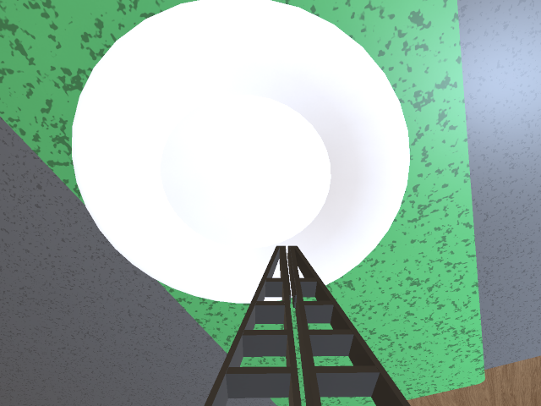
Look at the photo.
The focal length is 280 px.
Query: The plate at (239, 146) is how far from the camera?
Result: The plate at (239, 146) sits about 15.4 centimetres away.
Query: Please report the distance between the lens and the spot at (487, 133).
Result: I'd say 15.9 centimetres.
Query: Of the spot at (125, 197) and the spot at (94, 126), which sits deeper in the scene?
Result: The spot at (125, 197) is farther.
Query: From the viewpoint of this shot, is the spot at (477, 396) under 400 centimetres away?
Result: Yep
Query: How much distance separates the camera from the spot at (461, 313)?
Result: Depth: 24.3 centimetres.
Query: how far away is the spot at (430, 386) from the camera in this shot
Result: About 31.0 centimetres from the camera.
Query: How far into the scene is the spot at (83, 41), counting from the camera?
Result: 12.9 centimetres from the camera.
